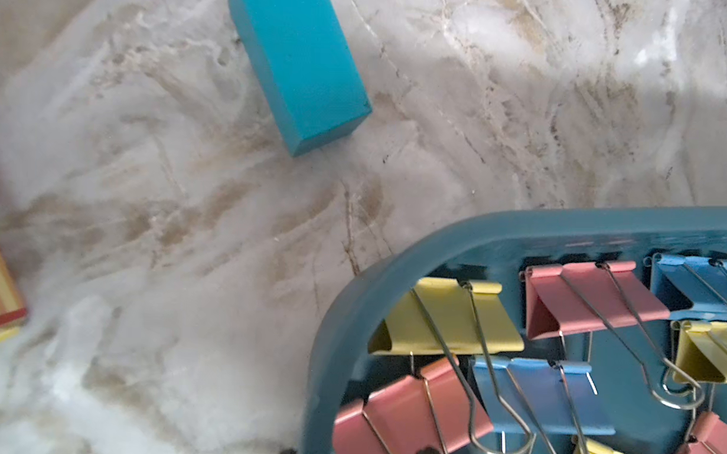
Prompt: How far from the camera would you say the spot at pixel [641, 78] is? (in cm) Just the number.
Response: 18.3

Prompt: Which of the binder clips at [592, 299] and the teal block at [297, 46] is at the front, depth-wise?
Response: teal block

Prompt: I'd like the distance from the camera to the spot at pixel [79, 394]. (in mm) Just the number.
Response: 120

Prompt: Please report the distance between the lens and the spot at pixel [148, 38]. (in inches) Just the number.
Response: 5.0

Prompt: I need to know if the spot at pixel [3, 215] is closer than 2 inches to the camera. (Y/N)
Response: N

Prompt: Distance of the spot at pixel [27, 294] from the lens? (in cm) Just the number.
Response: 11.7

